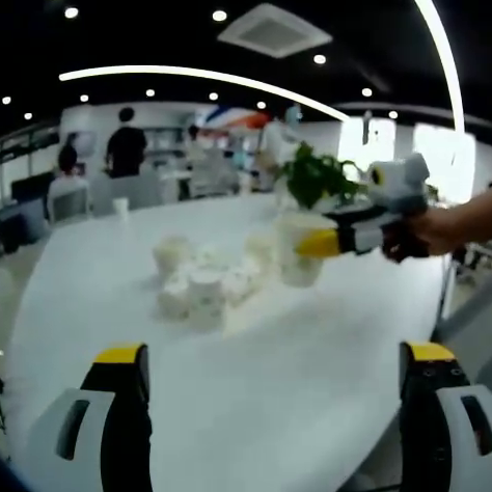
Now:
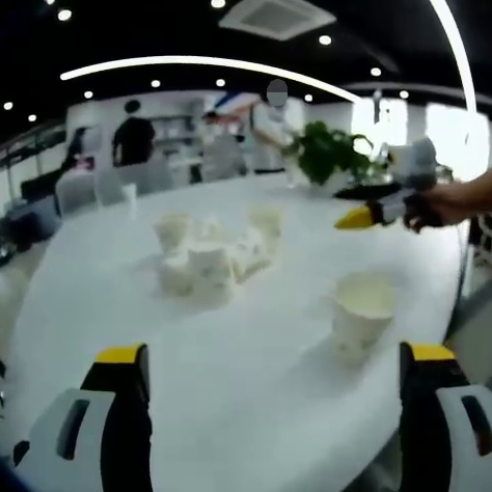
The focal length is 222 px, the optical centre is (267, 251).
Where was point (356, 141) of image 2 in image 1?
[345, 167]
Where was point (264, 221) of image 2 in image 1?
[257, 249]
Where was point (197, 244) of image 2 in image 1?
[196, 274]
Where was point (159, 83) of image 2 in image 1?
[153, 92]
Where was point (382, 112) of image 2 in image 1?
[371, 133]
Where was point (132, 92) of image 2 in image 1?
[127, 100]
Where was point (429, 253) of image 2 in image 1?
[411, 281]
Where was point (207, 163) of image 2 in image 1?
[196, 178]
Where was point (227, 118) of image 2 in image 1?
[217, 133]
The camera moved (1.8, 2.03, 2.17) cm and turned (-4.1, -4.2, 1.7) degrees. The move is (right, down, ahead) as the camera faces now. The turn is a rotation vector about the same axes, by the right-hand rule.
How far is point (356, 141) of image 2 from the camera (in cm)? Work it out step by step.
Same point in image 1: (345, 167)
Lens distortion: too large to triangulate
Estimated depth ≈ 74.0 cm
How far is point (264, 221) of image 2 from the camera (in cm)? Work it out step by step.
Same point in image 1: (257, 249)
Lens distortion: small
With the camera's turn undone = (257, 249) rotated by (4.1, 4.2, -1.7) degrees = (273, 233)
Disparity in y = 233 − 221 = 12 px
Pixels from centre = 233 − 251 = -18 px
Depth = (focal length × move down − pixels from centre × move ahead) / disparity = (222 × 2.03 − (-18) × 2.17) / 12 = (450.66 − (-39.06)) / 12 = 489.72 / 12 = 40.8 cm
